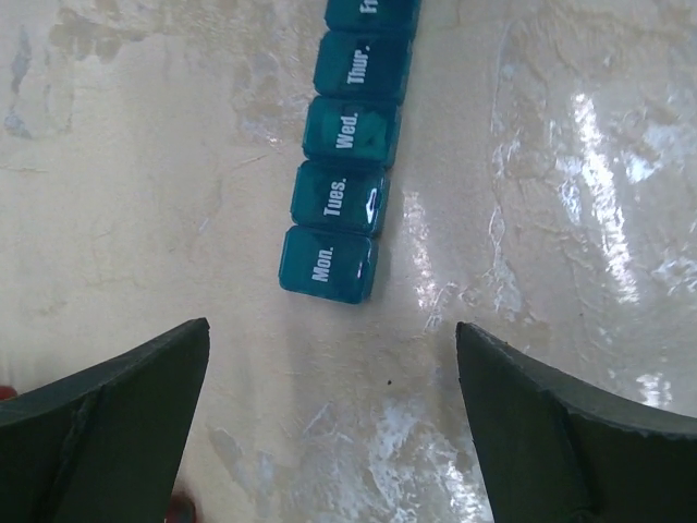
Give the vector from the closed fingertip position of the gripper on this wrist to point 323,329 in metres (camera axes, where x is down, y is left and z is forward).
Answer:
(0.006, 0.007, 0.053)

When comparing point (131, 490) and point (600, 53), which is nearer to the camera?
point (131, 490)

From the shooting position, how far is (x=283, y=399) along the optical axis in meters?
0.206

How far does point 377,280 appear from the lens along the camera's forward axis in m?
0.195

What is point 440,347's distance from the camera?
0.607ft

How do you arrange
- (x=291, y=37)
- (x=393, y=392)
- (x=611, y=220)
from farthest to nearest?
(x=291, y=37) > (x=393, y=392) > (x=611, y=220)

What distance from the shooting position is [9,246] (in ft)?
0.870

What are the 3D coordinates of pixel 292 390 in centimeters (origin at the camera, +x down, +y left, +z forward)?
(6.1, 3.0, 20.4)

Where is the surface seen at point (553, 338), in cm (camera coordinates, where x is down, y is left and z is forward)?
(3.0, -8.1, 17.2)

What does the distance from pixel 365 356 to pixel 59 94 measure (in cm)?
24.7

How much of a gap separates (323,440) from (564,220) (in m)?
0.144

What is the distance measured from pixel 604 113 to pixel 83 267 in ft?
0.915

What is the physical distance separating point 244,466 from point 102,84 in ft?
0.759

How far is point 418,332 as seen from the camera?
0.188m

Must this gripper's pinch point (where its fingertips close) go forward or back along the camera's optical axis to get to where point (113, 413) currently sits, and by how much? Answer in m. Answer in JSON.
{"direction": "back", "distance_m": 0.060}

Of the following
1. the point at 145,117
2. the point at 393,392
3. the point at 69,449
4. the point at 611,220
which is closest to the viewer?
the point at 69,449

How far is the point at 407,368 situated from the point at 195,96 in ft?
0.593

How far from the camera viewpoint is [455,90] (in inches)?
7.42

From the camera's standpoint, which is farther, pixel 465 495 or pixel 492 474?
pixel 465 495

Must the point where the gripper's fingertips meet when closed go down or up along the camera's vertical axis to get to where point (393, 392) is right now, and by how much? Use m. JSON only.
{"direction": "down", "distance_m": 0.033}

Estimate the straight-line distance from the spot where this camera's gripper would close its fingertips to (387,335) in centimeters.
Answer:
5.0

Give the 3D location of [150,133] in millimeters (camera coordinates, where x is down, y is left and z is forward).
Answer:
(-74, 115, 237)

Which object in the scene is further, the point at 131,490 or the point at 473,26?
the point at 473,26

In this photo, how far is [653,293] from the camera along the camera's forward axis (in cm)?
16.2

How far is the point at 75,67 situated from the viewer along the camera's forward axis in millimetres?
256

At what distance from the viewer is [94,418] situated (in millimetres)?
82

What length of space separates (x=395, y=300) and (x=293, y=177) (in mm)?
79
